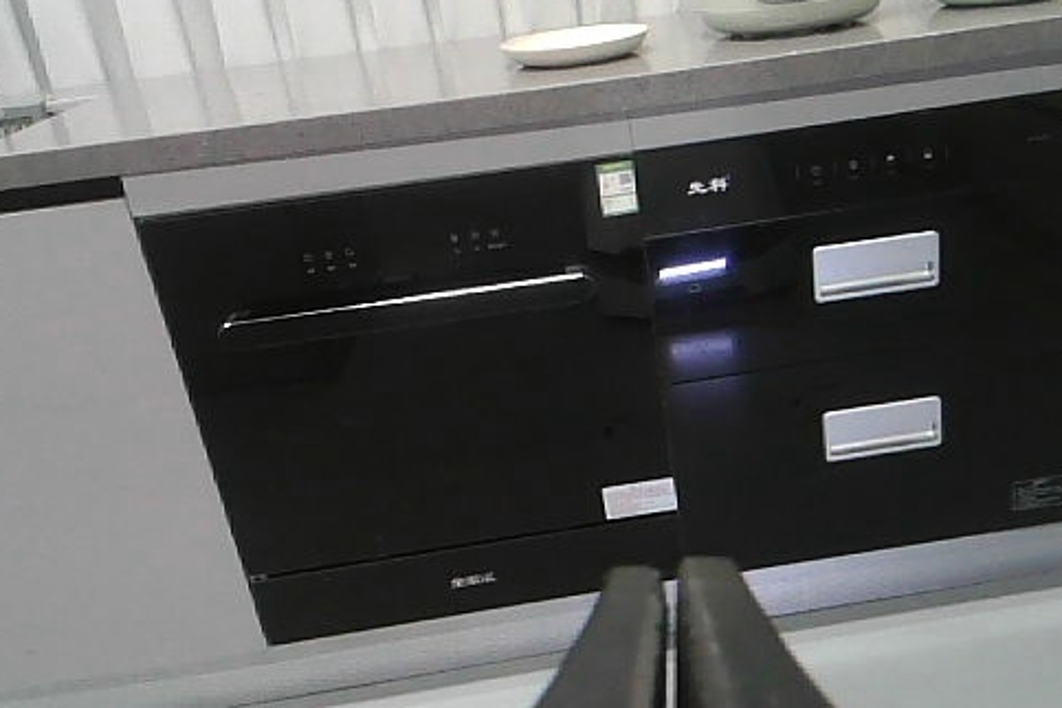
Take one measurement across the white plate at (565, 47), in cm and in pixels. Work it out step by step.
True span ≈ 16.5 cm
Edge pixels: (512, 55), (642, 36)
Apparent span = sqrt((642 - 512)^2 + (55 - 36)^2) = 131 px
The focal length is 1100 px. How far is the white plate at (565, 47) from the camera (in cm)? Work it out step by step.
Depth = focal length * true span / apparent span = 1100 * 16.5 / 131 = 138.5 cm
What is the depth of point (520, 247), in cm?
134.1
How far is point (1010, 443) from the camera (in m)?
1.533
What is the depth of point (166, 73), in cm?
182.6
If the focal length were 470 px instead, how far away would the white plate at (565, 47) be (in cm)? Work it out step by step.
Depth = focal length * true span / apparent span = 470 * 16.5 / 131 = 59.2 cm
